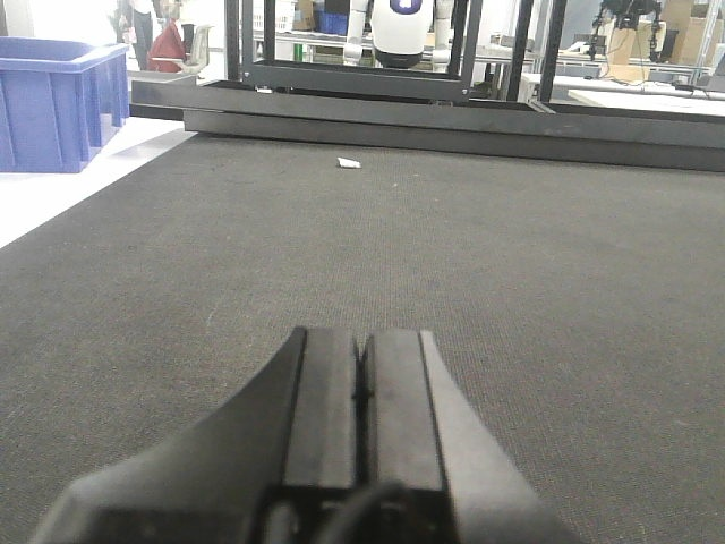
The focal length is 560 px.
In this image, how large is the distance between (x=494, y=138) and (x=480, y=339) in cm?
63.0

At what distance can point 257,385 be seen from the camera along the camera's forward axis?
96 millimetres

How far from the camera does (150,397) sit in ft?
1.052

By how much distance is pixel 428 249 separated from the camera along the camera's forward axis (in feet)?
1.831

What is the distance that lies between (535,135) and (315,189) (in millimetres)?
442

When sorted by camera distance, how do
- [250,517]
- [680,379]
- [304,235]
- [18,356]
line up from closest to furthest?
[250,517], [18,356], [680,379], [304,235]

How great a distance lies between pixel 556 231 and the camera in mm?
636

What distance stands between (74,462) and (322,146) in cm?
74.6

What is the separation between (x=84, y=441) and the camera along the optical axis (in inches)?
11.23

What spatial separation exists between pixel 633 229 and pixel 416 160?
0.356 meters

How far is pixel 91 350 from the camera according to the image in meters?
0.361

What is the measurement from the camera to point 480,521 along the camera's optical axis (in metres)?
0.065

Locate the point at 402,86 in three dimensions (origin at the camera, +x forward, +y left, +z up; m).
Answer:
(1.578, -0.151, 0.451)

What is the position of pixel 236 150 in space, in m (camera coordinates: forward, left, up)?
(0.907, 0.183, 0.156)

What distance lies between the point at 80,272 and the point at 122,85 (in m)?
0.618

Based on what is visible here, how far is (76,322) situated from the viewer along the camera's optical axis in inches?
15.45

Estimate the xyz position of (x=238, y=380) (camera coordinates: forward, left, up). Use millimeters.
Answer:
(340, 67, -81)

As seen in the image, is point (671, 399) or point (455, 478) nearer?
point (455, 478)

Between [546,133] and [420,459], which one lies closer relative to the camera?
[420,459]

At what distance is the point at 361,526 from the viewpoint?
0.224 feet

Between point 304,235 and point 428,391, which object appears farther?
point 304,235

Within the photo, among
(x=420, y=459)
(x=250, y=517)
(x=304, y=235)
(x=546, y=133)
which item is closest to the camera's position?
(x=250, y=517)

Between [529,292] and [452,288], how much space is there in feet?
0.219
